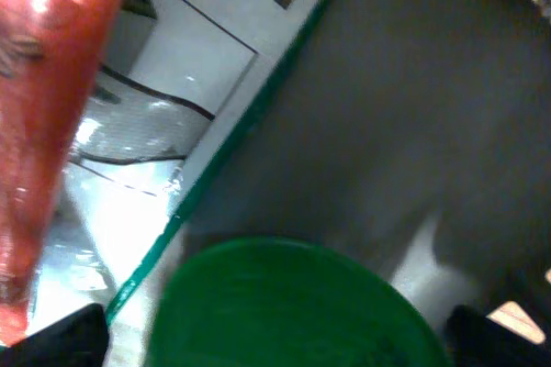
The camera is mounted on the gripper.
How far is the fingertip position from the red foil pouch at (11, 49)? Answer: About 0.08 m.
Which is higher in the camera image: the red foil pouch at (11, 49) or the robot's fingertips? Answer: The red foil pouch at (11, 49).
